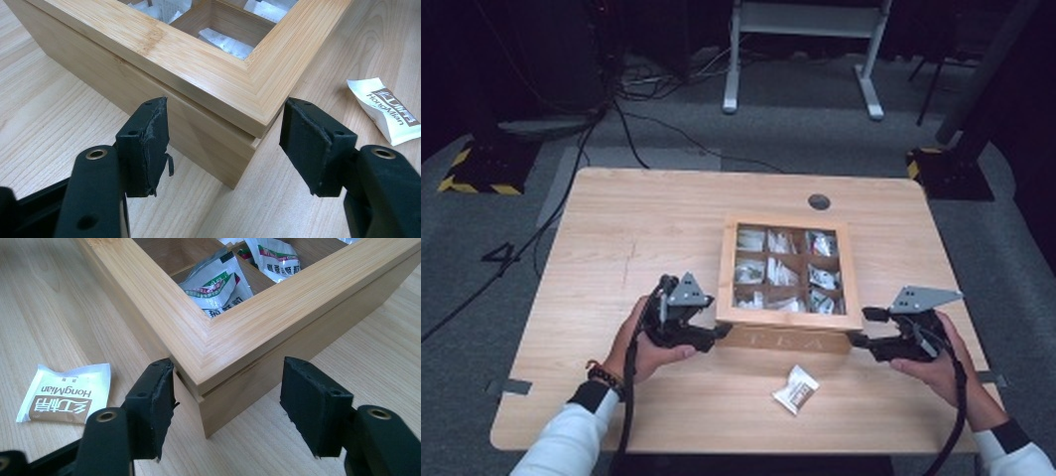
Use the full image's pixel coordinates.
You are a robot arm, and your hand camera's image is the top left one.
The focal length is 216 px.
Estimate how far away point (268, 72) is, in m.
0.089
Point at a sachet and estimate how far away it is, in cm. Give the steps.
Pixel: (389, 112)
Edges: (362, 79), (410, 140)
Size in pixels = √((410 - 362)² + (140 - 79)²) = 78 px
Actual size ≈ 6.7 cm
Distance from the camera = focal length × actual size / size in pixels = 216 × 6.7 / 78 = 18.6 cm
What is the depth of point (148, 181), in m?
0.077
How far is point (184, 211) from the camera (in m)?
0.147
